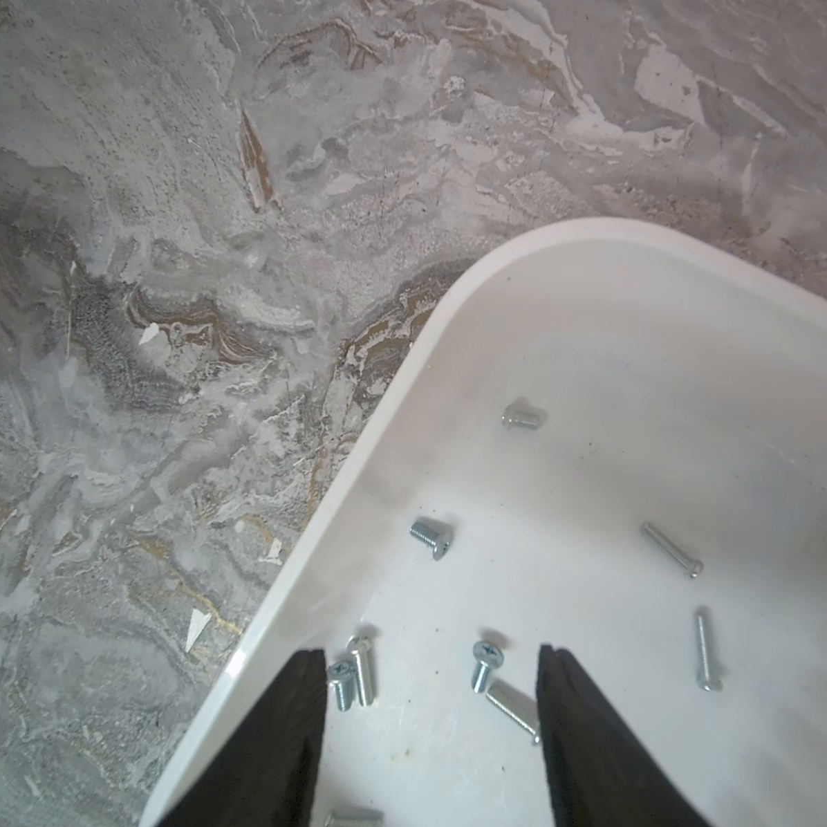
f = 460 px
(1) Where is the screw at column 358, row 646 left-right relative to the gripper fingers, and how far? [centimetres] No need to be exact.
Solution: Left by 3 centimetres
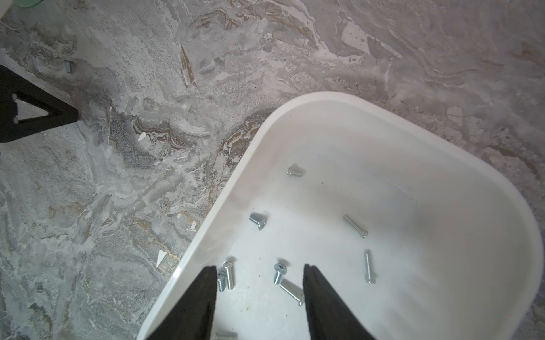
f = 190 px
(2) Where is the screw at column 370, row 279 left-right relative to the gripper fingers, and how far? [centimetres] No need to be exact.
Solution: Right by 9 centimetres
